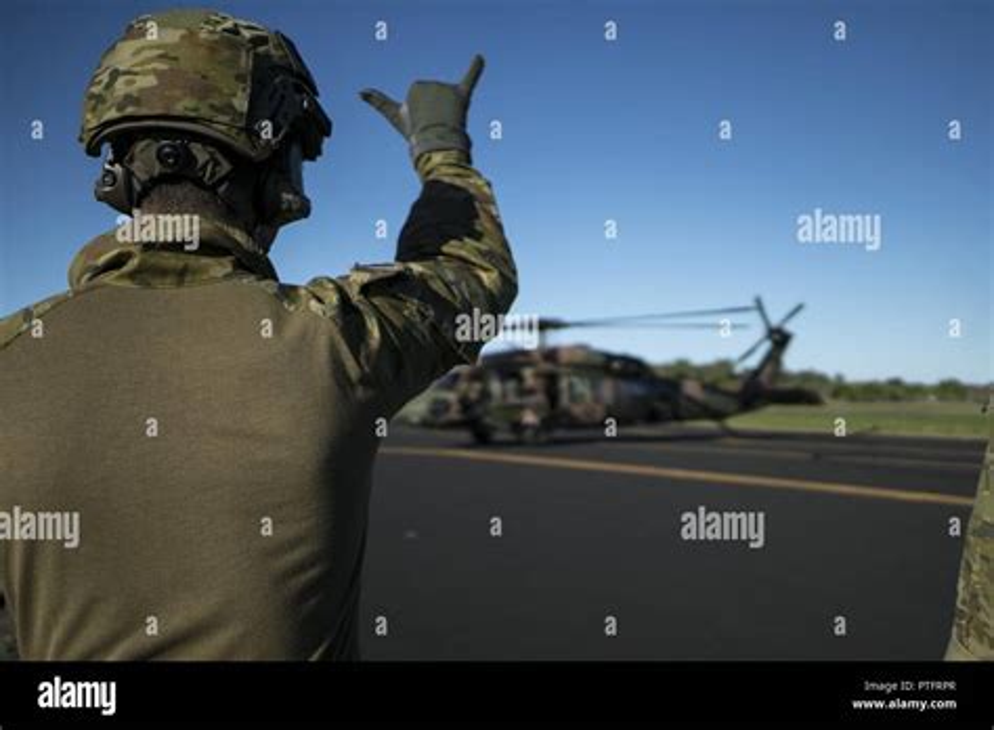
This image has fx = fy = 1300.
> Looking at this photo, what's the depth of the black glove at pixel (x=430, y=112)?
1.71 m.
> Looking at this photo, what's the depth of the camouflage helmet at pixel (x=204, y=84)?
1.57 m.
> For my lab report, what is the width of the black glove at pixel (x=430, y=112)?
0.11 m.
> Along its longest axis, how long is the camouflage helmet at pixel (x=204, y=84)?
0.27 m.
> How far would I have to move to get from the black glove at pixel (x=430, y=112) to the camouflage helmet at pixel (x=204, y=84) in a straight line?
0.30 m.
